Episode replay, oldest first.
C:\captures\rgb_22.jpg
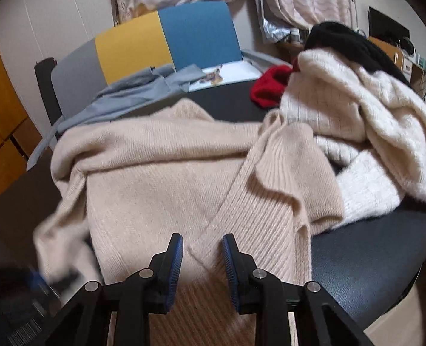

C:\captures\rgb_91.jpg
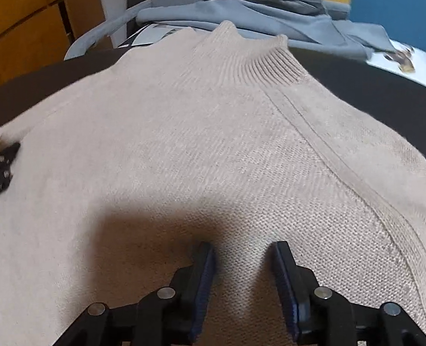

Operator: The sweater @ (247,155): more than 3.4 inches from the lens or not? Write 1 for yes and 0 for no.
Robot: 1
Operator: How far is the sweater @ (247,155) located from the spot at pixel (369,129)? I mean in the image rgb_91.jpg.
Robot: Looks like 4.5 inches.
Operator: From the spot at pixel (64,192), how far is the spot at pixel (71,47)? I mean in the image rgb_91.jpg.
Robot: The distance is about 24.4 inches.
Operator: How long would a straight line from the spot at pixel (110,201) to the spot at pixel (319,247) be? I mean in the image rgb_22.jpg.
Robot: Roughly 8.0 inches in a straight line.
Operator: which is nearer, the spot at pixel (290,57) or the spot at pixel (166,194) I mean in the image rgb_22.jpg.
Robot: The spot at pixel (166,194) is in front.
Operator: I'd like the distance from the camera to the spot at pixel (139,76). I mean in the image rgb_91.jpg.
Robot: The spot at pixel (139,76) sits about 10.0 inches away.
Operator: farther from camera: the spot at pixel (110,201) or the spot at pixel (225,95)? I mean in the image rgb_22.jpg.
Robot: The spot at pixel (225,95) is the farther one.
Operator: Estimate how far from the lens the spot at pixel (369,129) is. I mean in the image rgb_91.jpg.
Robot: 6.6 inches or so.
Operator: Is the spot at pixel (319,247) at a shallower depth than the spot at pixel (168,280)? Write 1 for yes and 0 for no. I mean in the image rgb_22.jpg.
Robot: 0
